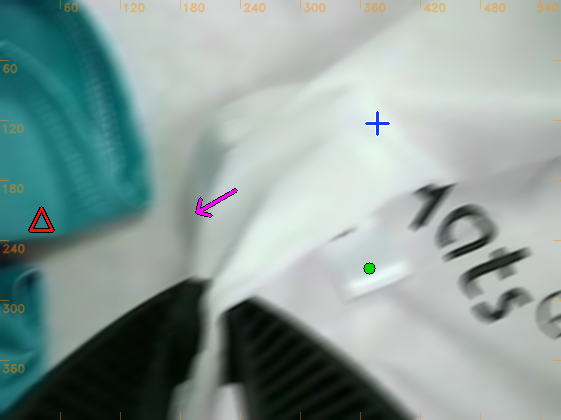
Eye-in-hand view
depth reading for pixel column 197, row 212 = 196 mm
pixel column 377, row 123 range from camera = 164 mm
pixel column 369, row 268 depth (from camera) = 180 mm
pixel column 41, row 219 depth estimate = 191 mm
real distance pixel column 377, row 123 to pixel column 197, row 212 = 64 mm
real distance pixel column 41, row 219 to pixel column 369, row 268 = 101 mm
